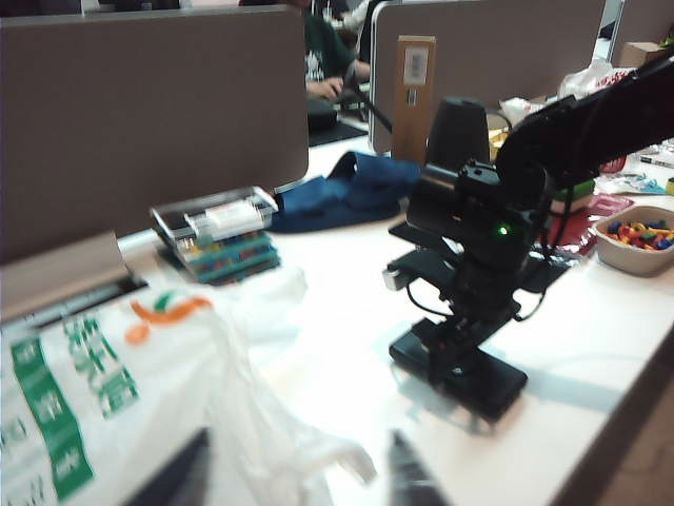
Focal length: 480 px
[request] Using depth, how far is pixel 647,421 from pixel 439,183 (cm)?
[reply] It comes to 118.7 centimeters.
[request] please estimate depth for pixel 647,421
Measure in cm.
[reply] 124.4 centimeters.
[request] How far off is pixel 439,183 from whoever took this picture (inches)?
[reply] It's roughly 16.6 inches from the lens.
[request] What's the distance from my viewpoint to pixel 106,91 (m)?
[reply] It's about 0.683 meters away.
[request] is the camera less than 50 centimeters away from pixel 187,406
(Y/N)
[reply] Y
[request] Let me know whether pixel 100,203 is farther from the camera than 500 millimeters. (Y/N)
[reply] Y
